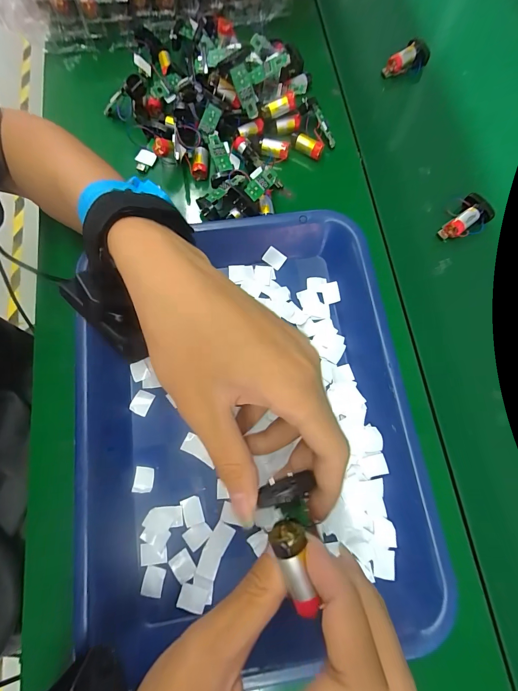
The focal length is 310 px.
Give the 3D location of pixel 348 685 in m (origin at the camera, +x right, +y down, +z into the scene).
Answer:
(0.028, 0.107, 0.098)

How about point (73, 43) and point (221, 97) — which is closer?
point (221, 97)

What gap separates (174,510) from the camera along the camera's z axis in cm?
24.6

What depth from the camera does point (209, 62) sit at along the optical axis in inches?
12.48

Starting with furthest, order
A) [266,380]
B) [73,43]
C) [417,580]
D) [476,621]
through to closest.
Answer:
[73,43]
[476,621]
[417,580]
[266,380]

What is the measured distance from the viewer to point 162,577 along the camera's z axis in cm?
23.2

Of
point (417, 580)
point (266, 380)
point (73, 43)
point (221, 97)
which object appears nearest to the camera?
point (266, 380)

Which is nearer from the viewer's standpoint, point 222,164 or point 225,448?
point 225,448

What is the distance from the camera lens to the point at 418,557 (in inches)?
9.02

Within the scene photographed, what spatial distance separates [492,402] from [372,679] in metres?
0.259

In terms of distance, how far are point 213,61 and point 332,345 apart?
30.7 centimetres

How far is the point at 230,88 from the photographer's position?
0.314 m

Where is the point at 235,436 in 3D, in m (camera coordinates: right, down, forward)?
(-0.012, 0.044, 0.152)

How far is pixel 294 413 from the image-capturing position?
135mm

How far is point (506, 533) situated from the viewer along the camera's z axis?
0.849ft

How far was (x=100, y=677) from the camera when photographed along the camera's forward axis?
0.536 feet

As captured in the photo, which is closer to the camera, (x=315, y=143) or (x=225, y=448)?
(x=225, y=448)

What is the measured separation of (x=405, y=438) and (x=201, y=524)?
17.0cm

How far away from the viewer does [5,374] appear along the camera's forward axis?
30.1 centimetres

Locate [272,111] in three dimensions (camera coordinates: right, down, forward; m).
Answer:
(0.014, -0.244, 0.327)

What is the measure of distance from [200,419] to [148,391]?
0.139 m

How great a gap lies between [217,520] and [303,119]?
1.328 ft

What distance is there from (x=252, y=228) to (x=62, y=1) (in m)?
0.330
